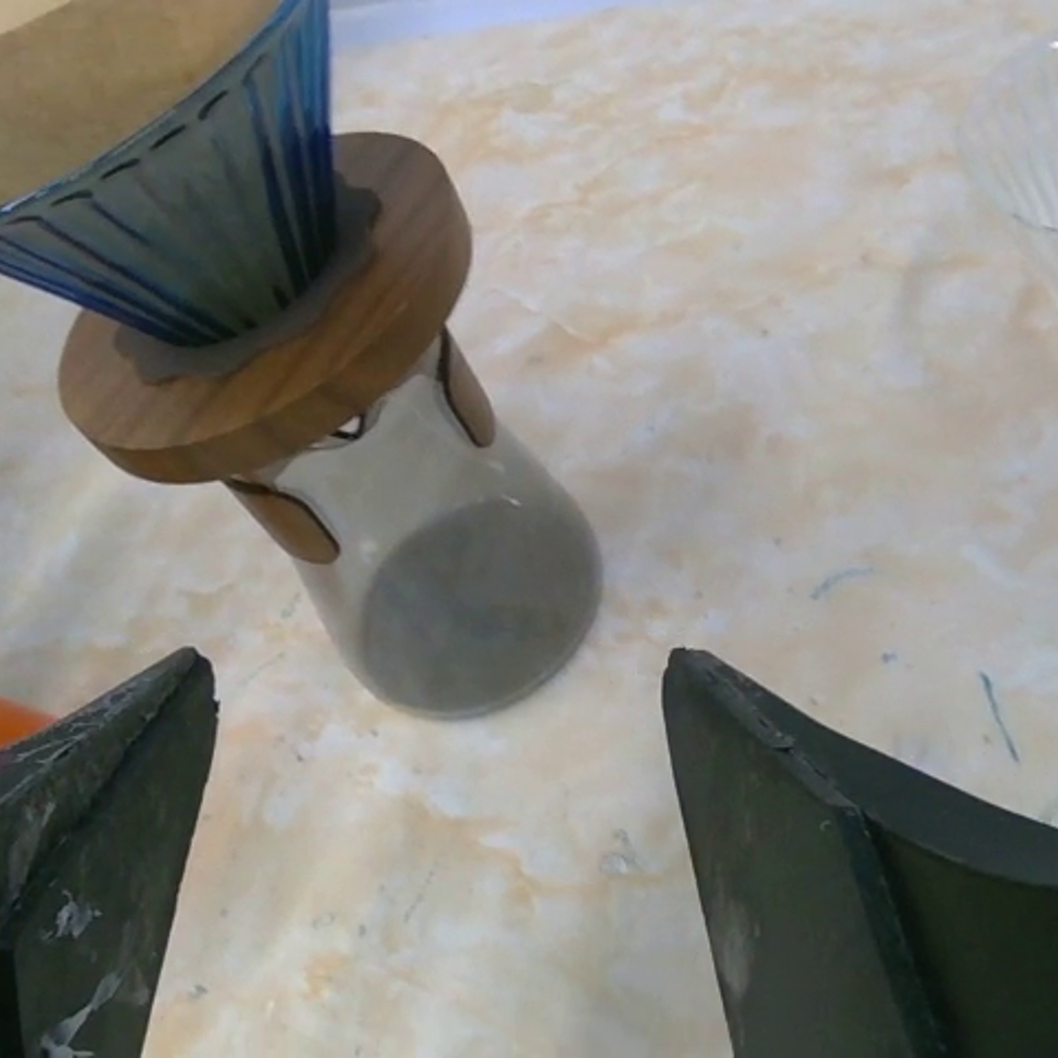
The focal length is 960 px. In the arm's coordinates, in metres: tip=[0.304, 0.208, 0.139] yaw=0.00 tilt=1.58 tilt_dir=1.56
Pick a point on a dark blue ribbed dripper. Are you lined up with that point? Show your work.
Dark blue ribbed dripper: pixel (199, 199)
Spot straight below the gripper: (638, 925)
Offset right in the picture ≈ -0.024 m
Offset up in the picture ≈ 0.068 m
Picture right, in the arm's axes = (cos(yaw), sin(yaw)) = (cos(0.00), sin(0.00)) = (1.000, 0.000)
Picture up, in the arm's axes = (-sin(yaw), cos(yaw)) = (0.000, 1.000)
Move = offset right * picture right + offset up * picture up = -0.024 * (1.000, 0.000) + 0.068 * (0.000, 1.000) = (-0.024, 0.068) m
Target = tip + move = (0.304, 0.208) + (-0.024, 0.068) = (0.280, 0.276) m
Distance to move = sqrt((-0.024)^2 + 0.068^2) = 0.072 m
Lined up (within 0.02 m)? 0.072 >= 0.02, so no
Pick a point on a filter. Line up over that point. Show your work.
Filter: pixel (9, 91)
Spot straight below the gripper: (638, 925)
Offset right in the picture ≈ -0.034 m
Offset up in the picture ≈ 0.056 m
Picture right, in the arm's axes = (cos(yaw), sin(yaw)) = (cos(0.00), sin(0.00)) = (1.000, 0.000)
Picture up, in the arm's axes = (-sin(yaw), cos(yaw)) = (0.000, 1.000)
Move = offset right * picture right + offset up * picture up = -0.034 * (1.000, 0.000) + 0.056 * (0.000, 1.000) = (-0.034, 0.056) m
Target = tip + move = (0.304, 0.208) + (-0.034, 0.056) = (0.270, 0.264) m
Distance to move = sqrt((-0.034)^2 + 0.056^2) = 0.066 m
Already lined up (within 0.02 m)? 0.066 >= 0.02, so no
